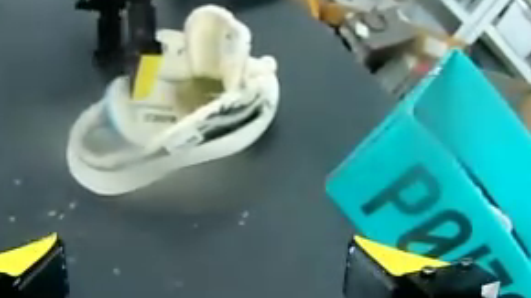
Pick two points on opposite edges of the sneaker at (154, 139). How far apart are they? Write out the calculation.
Actual span ≈ 20.1 cm
Edges: (101, 193), (250, 44)
Span in the image = sqrt((250 - 101)^2 + (193 - 44)^2) = 211 px
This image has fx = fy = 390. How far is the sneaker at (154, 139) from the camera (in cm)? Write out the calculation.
Depth = focal length * actual span / span in the image = 390 * 20.1 / 211 = 37.2 cm
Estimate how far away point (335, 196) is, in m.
0.438
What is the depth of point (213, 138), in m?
0.389
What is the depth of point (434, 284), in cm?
7.3
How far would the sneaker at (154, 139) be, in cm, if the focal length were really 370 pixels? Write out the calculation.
Depth = focal length * actual span / span in the image = 370 * 20.1 / 211 = 35.2 cm
